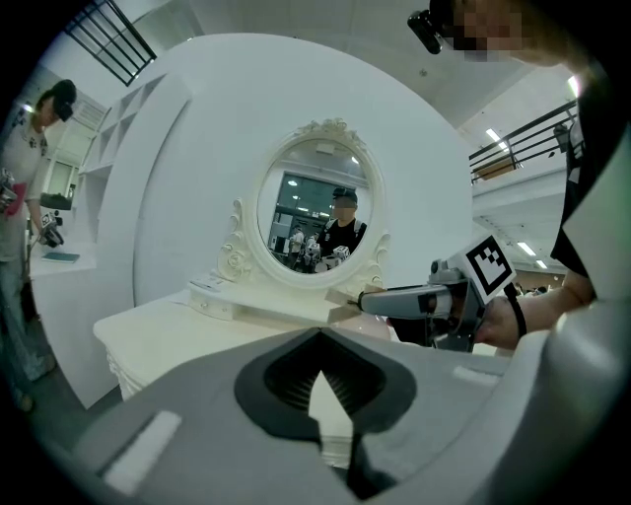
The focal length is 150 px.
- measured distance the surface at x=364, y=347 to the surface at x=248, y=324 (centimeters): 48.4
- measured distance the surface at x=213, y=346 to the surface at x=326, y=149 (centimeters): 78.9
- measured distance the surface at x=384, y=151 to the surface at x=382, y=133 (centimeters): 10.3
